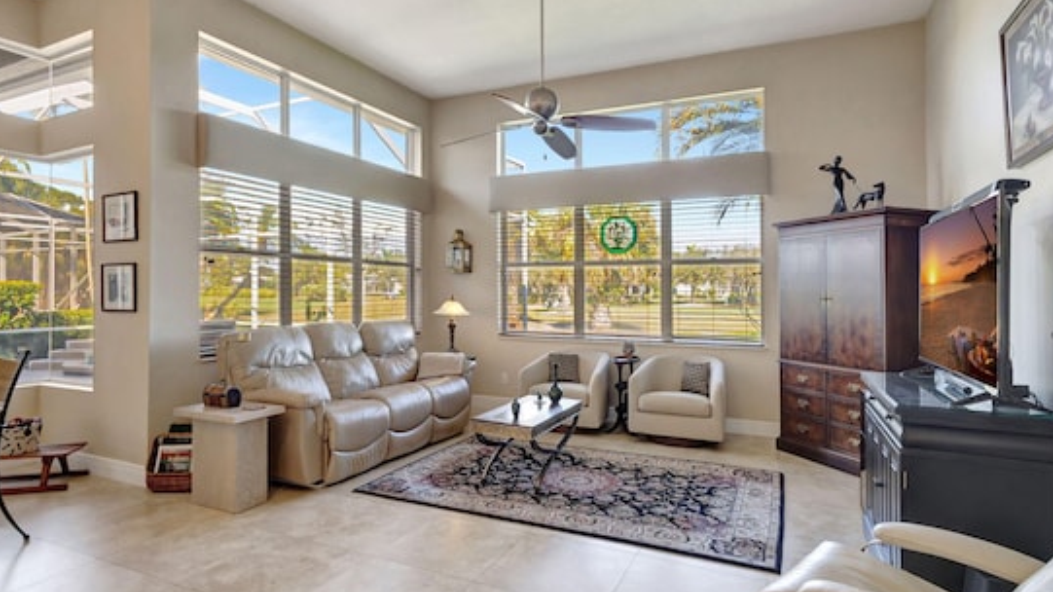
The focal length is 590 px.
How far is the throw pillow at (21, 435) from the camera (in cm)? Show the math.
Opposite edges: (1, 437), (41, 437)
Actual size ≈ 28.6 cm
Size in pixels = 41 − 1 = 40 px
Depth = focal length × actual size ÷ size in pixels = 590 × 28.6 ÷ 40 = 421.9 cm
